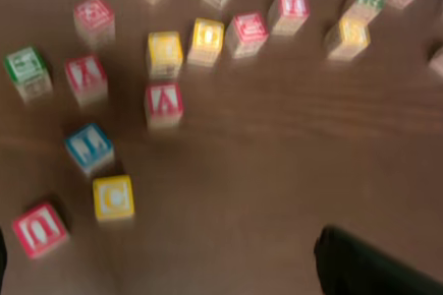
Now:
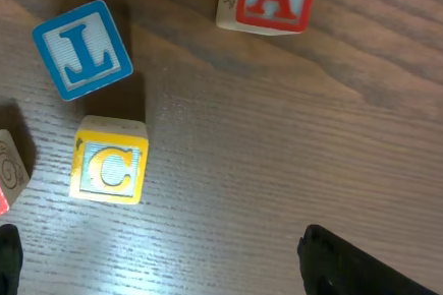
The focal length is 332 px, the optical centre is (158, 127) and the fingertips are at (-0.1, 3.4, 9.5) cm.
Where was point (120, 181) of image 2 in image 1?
[121, 203]
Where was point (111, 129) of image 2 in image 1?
[110, 178]
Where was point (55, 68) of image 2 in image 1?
[77, 154]
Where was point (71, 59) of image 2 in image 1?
[84, 149]
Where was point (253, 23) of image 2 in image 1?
[160, 116]
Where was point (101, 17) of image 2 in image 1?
[93, 127]
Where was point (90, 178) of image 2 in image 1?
[105, 205]
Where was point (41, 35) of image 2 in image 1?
[68, 141]
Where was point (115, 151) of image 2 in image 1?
[115, 187]
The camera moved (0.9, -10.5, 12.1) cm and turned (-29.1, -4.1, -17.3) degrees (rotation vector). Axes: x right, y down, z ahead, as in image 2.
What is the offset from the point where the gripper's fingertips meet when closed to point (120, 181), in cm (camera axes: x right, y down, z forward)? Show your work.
Same point in image 1: (121, 203)
Lens distortion: small
With the camera's turn undone = (121, 203) rotated by (29.1, 4.1, 17.3) degrees = (149, 22)
Shift in y = 22 - 181 = -159 px
Pixels from centre = 22 - 127 = -105 px
Depth = (focal length * move down - pixels from centre * move ahead) / shift = (332 * (-10.5) - (-105) * 12.1) / (-159) = (-3486 - (-1270.5)) / (-159) = -2215.5 / (-159) = 13.9 cm
Right of the camera = (x - centre x) * depth / focal length = (120 - 158) * 13.9 / 332 = -1.6 cm
Down from the camera = (y - centre y) * depth / focal length = (181 - 127) * 13.9 / 332 = 2.3 cm
Offset = (right, down, depth) - fingertips = (-1.6, 2.3, 13.9) - (-0.1, 3.4, 9.5) = (-1.5, -1.1, 4.4) cm
Between the fingers? no
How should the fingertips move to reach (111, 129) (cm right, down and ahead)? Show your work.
Same point in image 1: (110, 178)
Lens distortion: small
With the camera's turn undone = (110, 178) rotated by (29.1, 4.1, 17.3) degrees = (145, -8)
Shift in y = -8 - 129 = -137 px
Pixels from centre = -8 - 127 = -135 px
Depth = (focal length * move down - pixels from centre * move ahead) / shift = (332 * (-10.5) - (-135) * 12.1) / (-137) = (-3486 - (-1633.5)) / (-137) = -1852.5 / (-137) = 13.5 cm
Right of the camera = (x - centre x) * depth / focal length = (111 - 158) * 13.5 / 332 = -1.9 cm
Down from the camera = (y - centre y) * depth / focal length = (129 - 127) * 13.5 / 332 = 0.1 cm
Offset = (right, down, depth) - fingertips = (-1.9, 0.1, 13.5) - (-0.1, 3.4, 9.5) = (-1.8, -3.3, 4.0) cm
Between the fingers? no
